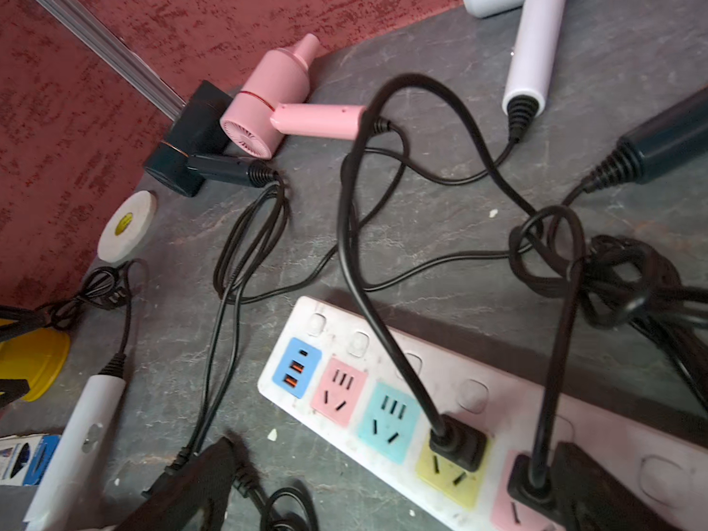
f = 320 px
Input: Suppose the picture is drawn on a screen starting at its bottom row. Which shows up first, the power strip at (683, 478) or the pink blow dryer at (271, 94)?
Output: the power strip
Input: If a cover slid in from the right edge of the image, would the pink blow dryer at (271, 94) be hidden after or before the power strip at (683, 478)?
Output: after
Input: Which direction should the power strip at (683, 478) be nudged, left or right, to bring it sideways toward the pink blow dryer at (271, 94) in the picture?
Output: left
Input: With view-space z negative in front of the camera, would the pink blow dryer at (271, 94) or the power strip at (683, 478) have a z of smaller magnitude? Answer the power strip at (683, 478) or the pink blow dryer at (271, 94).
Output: the power strip
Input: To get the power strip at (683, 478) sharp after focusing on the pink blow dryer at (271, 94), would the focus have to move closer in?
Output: yes
